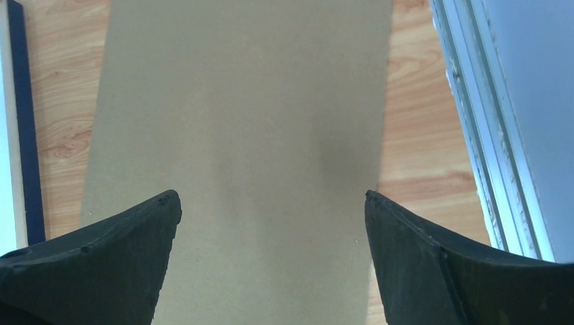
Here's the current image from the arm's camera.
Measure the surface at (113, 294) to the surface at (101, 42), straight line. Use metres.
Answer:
0.347
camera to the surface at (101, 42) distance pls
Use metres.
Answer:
0.342
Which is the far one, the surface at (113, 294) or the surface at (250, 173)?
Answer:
surface at (250, 173)
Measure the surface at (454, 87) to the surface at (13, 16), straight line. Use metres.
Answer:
0.494
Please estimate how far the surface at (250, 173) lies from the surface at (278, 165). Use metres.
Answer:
0.029
